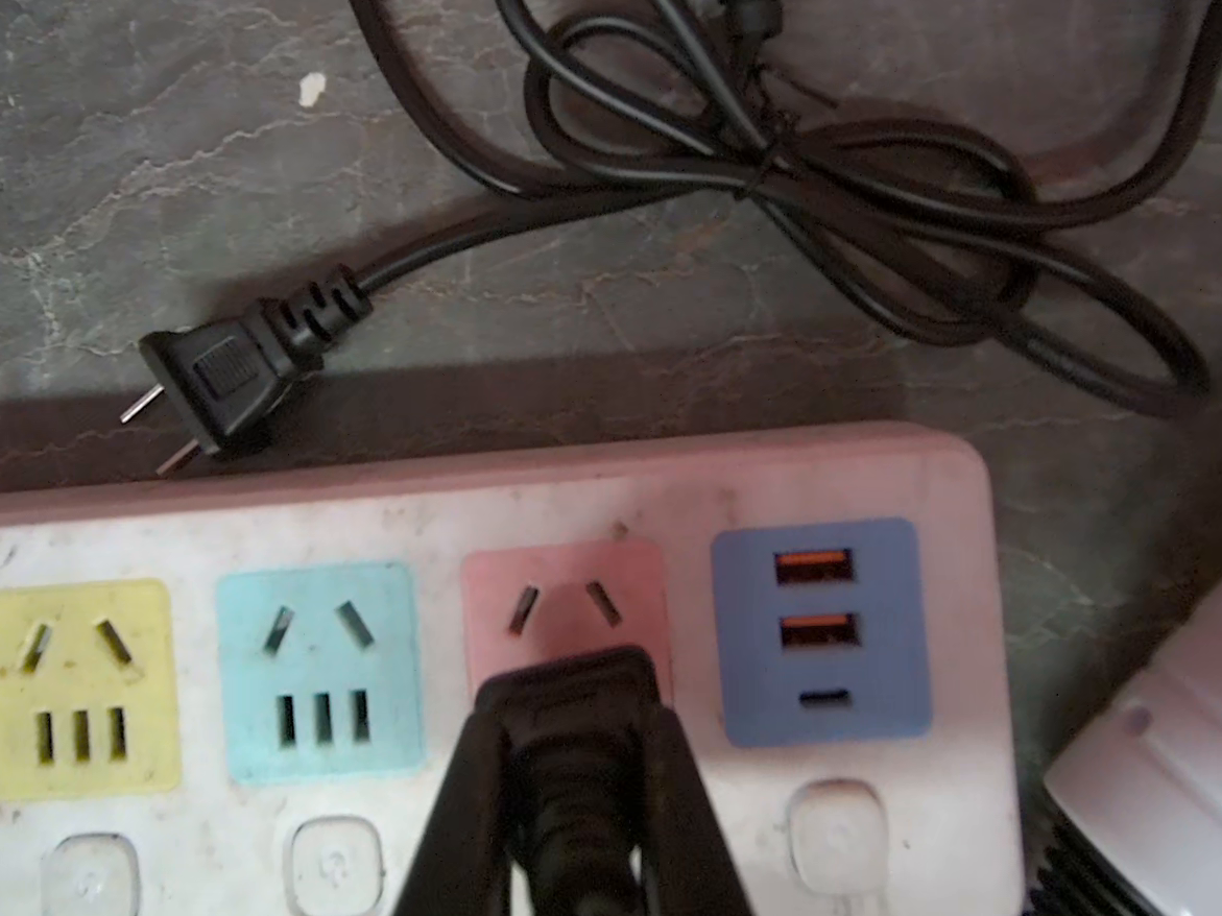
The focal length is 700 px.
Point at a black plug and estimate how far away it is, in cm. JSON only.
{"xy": [569, 775], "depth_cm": 8.0}
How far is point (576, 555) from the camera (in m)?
0.118
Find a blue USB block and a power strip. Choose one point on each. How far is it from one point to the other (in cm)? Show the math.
Blue USB block: pixel (814, 629), depth ≈ 11.8 cm
Power strip: pixel (287, 520), depth ≈ 12.0 cm
Gap in the image plane ≈ 9.1 cm
Depth gap = 12.0 - 11.8 = 0.2 cm
Distance = √(gap in the image plane² + depth gap²) = √(9.1² + 0.2²) = 9.1 cm
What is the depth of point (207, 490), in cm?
12.6
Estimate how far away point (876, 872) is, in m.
0.116
